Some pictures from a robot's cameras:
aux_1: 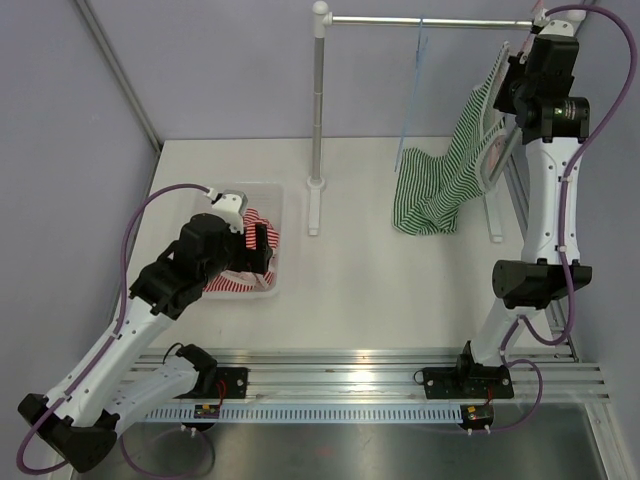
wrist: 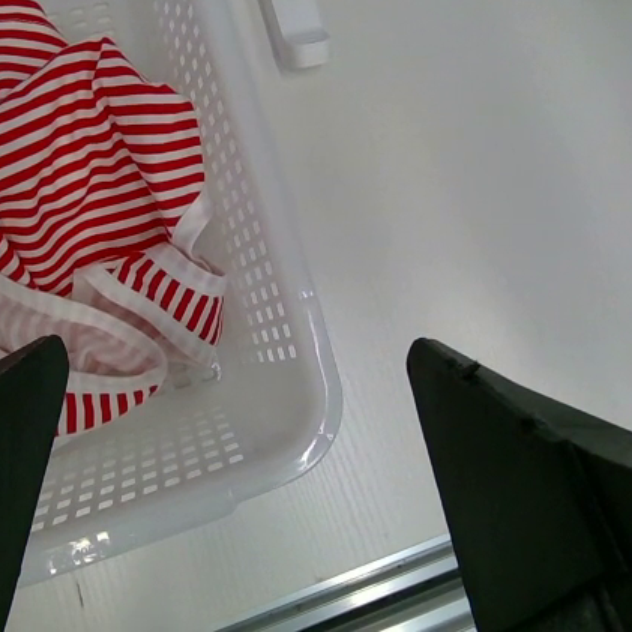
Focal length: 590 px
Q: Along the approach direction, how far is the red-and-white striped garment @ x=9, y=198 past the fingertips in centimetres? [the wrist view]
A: The red-and-white striped garment @ x=9, y=198 is 13.3 centimetres ahead.
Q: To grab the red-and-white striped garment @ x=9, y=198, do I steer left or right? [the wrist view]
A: Looks like left.
